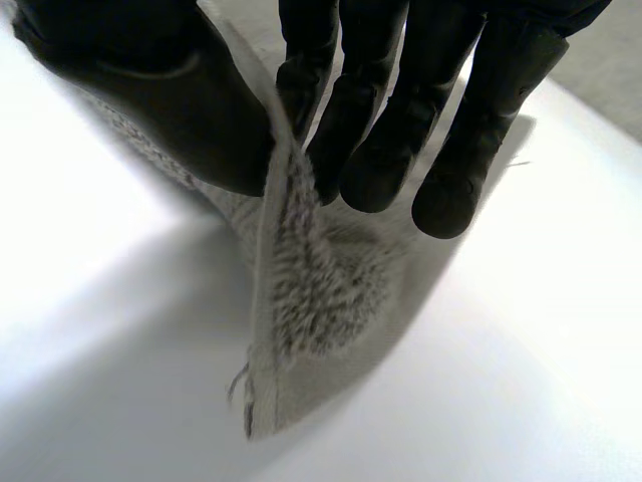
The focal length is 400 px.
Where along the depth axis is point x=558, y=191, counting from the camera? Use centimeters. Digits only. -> 34.8
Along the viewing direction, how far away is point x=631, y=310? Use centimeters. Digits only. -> 28.7
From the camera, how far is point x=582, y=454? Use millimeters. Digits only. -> 207
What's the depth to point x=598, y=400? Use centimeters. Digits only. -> 23.0
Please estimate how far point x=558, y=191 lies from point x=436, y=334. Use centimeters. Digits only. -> 21.9
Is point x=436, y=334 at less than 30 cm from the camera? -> yes
